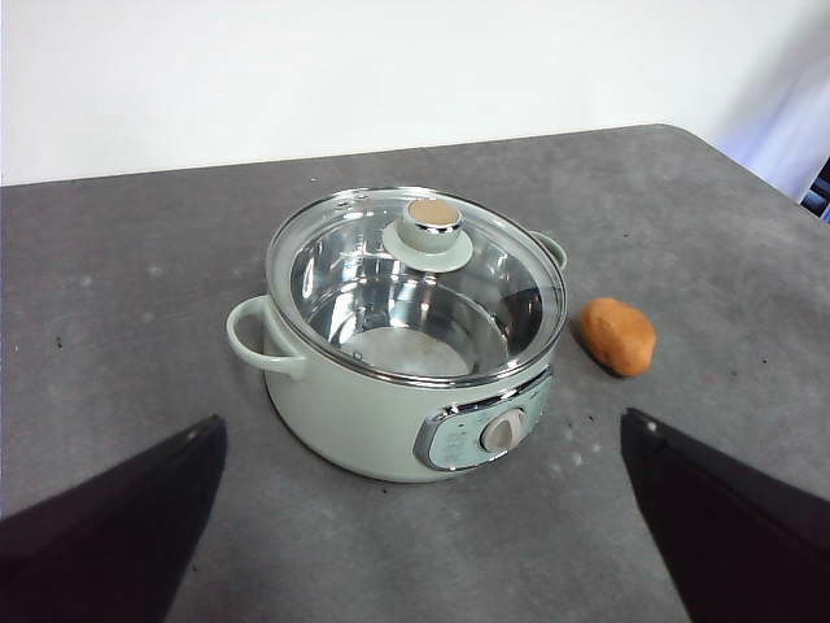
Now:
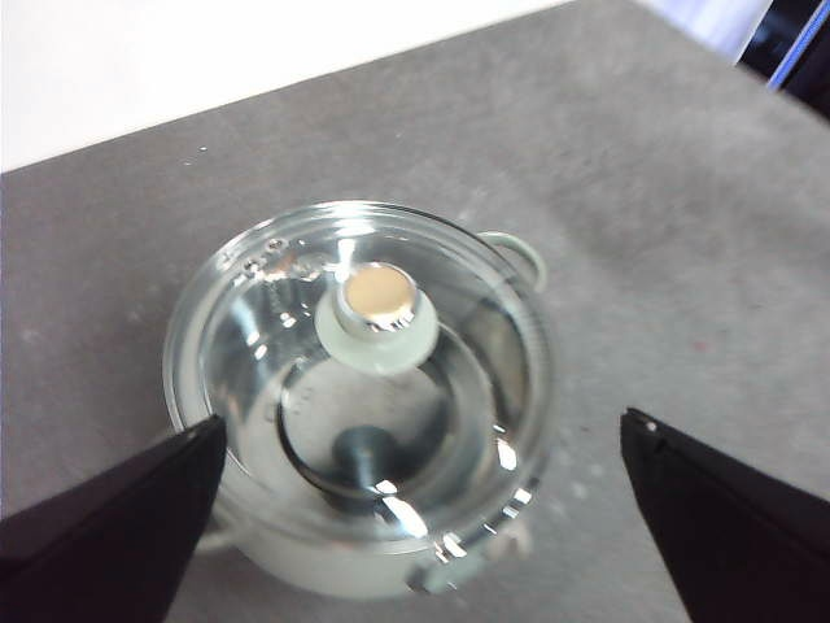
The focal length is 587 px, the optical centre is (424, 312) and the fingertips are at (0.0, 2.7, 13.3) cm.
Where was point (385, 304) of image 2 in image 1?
[435, 221]
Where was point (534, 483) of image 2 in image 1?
[531, 382]
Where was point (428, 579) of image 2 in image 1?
[431, 435]
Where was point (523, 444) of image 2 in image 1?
[528, 354]
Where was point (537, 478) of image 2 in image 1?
[536, 383]
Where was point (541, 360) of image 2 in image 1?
[553, 310]
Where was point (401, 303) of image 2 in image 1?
[447, 222]
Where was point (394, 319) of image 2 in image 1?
[440, 227]
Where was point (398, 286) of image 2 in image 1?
[448, 213]
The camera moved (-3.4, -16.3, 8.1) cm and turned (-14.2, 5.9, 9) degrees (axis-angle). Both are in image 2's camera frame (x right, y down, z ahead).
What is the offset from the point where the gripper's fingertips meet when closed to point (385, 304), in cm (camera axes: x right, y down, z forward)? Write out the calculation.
Match in image 1: (435, 221)
Lens distortion: small
With the camera's turn undone = (435, 221) rotated by (14.2, -5.9, -9) degrees = (345, 67)
Disparity in y = 67 − 304 = -237 px
Pixels from centre = 67 − 312 = -245 px
Depth = (focal length × move down − pixels from centre × move ahead) / disparity = (587 × (-16.3) − (-245) × 8.1) / (-237) = (-9568.1 − (-1984.5)) / (-237) = -7583.6 / (-237) = 32.0 cm
Right of the camera = (x − centre x) × depth / focal length = (385 − 424) × 32.0 / 587 = -2.1 cm
Down from the camera = (y − centre y) × depth / focal length = (304 − 312) × 32.0 / 587 = -0.4 cm
Offset = (right, down, depth) − fingertips = (-2.1, -0.4, 32.0) − (0.0, 2.7, 13.3) = (-2.1, -3.1, 18.7) cm
Between the fingers? no
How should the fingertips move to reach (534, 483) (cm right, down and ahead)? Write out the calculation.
Match in image 1: (531, 382)
Lens distortion: small
With the camera's turn undone = (531, 382) rotated by (14.2, -5.9, -9) degrees = (468, 224)
Disparity in y = 224 − 483 = -259 px
Pixels from centre = 224 − 312 = -88 px
Depth = (focal length × move down − pixels from centre × move ahead) / disparity = (587 × (-16.3) − (-88) × 8.1) / (-259) = (-9568.1 − (-712.8)) / (-259) = -8855.3 / (-259) = 34.2 cm
Right of the camera = (x − centre x) × depth / focal length = (534 − 424) × 34.2 / 587 = 6.4 cm
Down from the camera = (y − centre y) × depth / focal length = (483 − 312) × 34.2 / 587 = 10.0 cm
Offset = (right, down, depth) − fingertips = (6.4, 10.0, 34.2) − (0.0, 2.7, 13.3) = (6.4, 7.3, 20.9) cm
Between the fingers? no
